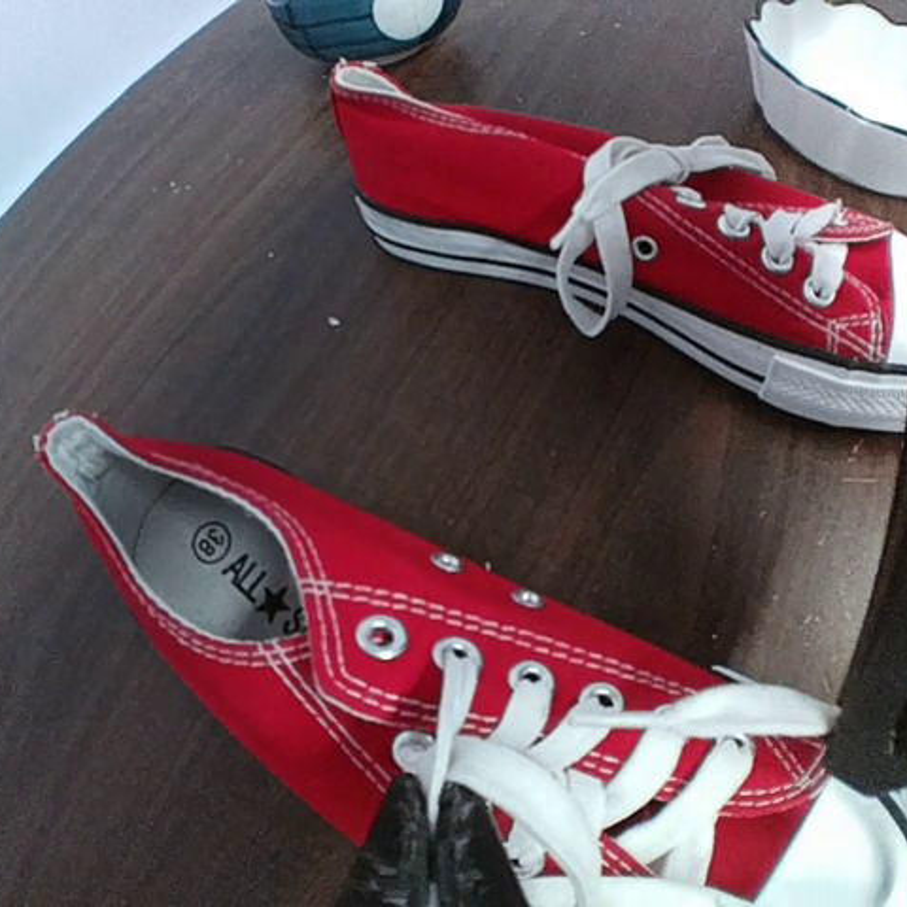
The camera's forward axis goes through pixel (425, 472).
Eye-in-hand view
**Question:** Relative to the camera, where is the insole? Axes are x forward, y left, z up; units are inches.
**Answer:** (7.2, 2.5, -1.0)

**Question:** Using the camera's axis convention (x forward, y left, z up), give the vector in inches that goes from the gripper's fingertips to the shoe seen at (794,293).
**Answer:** (2.6, -4.2, 4.1)

